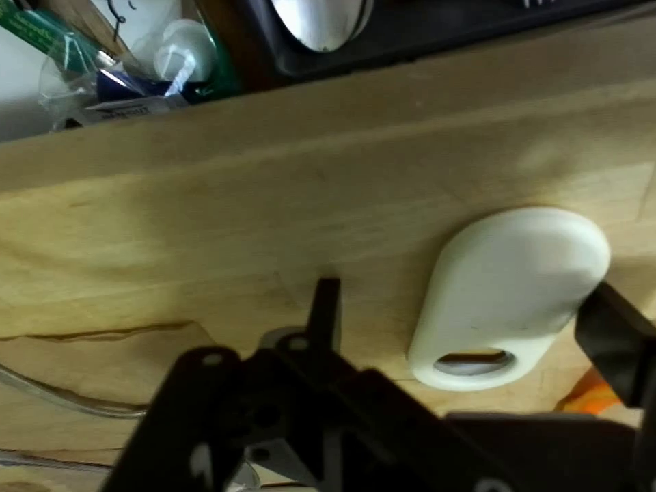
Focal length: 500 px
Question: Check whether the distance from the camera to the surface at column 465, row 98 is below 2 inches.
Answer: No

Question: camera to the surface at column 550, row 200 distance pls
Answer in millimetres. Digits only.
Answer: 127

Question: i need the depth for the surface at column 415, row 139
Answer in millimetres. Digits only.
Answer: 113

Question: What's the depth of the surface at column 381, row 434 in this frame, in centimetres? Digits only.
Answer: 8.2

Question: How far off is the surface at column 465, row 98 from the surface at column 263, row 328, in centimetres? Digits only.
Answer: 10.9

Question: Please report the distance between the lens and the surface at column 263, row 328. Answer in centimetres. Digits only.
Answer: 18.2

